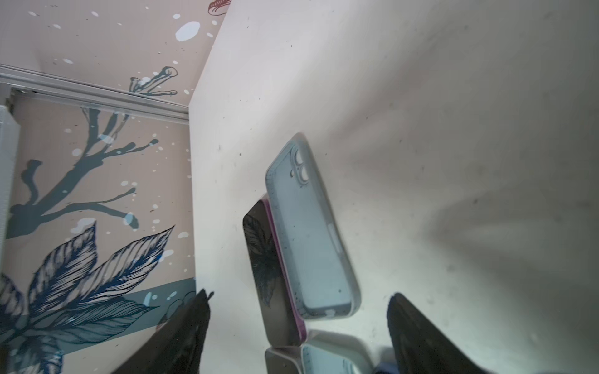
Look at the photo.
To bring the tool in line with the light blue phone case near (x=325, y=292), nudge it right.
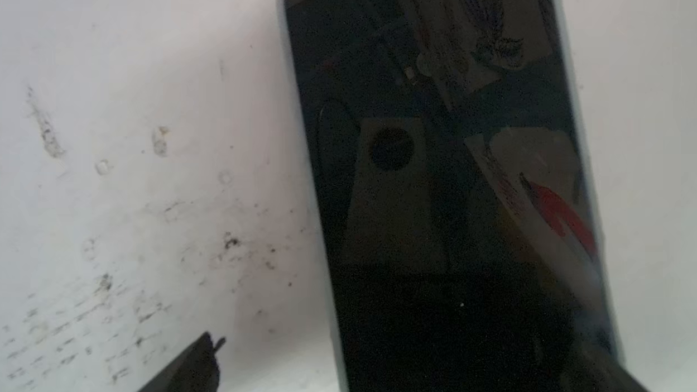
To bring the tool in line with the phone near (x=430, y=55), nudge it right.
